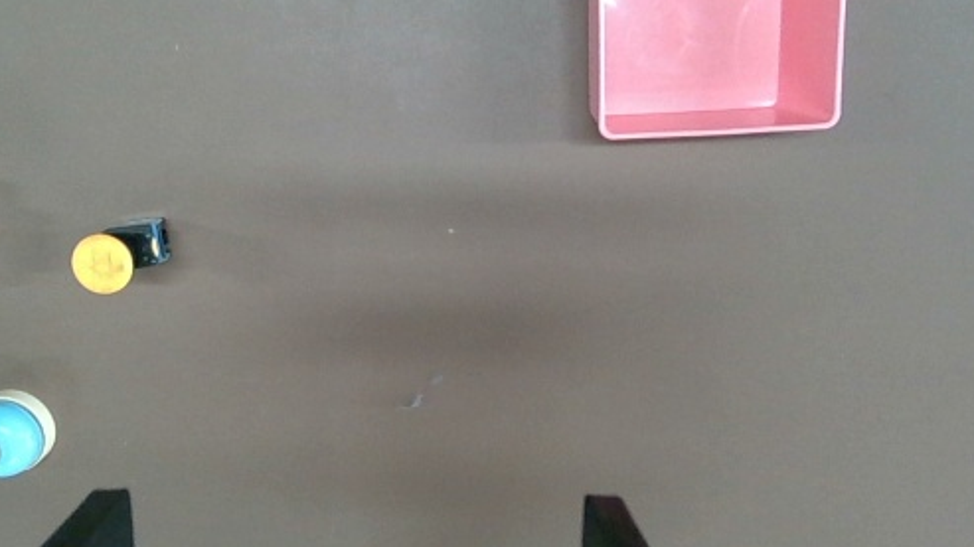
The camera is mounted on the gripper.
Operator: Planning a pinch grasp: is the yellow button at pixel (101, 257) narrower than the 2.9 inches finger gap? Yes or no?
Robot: yes
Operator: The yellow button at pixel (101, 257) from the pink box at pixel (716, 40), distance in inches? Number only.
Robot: 16.9
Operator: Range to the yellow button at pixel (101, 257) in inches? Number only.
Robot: 19.1
